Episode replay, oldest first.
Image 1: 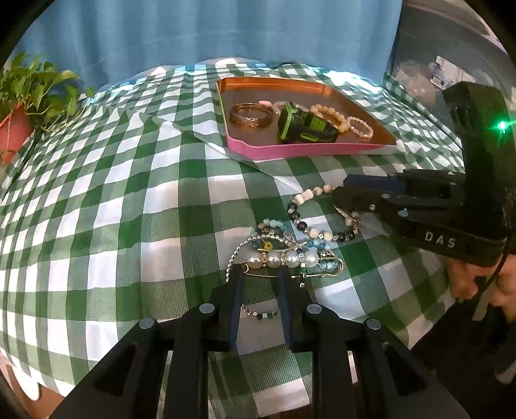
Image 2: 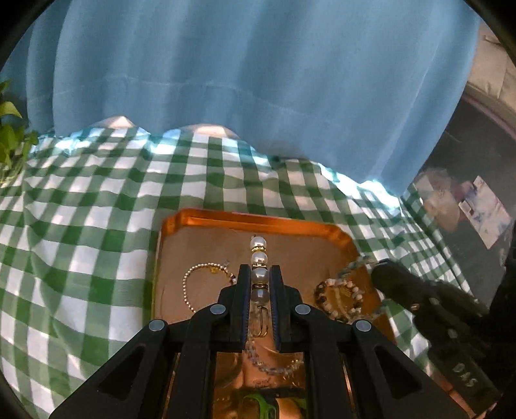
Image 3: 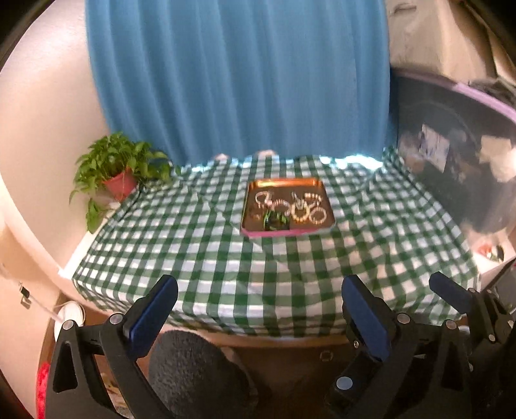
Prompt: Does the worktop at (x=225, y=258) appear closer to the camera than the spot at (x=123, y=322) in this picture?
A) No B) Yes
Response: A

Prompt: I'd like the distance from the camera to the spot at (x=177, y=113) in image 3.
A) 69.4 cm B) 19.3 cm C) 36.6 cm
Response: A

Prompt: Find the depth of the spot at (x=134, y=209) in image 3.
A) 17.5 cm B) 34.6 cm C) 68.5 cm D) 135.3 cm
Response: C

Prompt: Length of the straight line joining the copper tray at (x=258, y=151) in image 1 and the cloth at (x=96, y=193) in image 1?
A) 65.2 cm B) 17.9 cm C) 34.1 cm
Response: B

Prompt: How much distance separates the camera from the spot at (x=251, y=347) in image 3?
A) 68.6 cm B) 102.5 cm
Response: A

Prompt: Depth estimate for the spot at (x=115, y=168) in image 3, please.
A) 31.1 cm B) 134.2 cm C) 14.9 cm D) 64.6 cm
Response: D

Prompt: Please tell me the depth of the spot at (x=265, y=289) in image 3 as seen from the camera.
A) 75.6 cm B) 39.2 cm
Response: B

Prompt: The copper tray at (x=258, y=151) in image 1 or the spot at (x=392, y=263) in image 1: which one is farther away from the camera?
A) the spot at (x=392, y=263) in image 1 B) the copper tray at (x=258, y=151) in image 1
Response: B

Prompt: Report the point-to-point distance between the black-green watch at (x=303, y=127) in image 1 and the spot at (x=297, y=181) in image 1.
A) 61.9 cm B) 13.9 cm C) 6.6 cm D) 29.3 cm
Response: C

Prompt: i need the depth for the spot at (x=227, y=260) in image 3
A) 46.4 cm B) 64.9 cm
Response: A

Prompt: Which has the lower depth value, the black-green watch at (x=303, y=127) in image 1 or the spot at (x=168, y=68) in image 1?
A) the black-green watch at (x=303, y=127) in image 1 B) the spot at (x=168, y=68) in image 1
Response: A

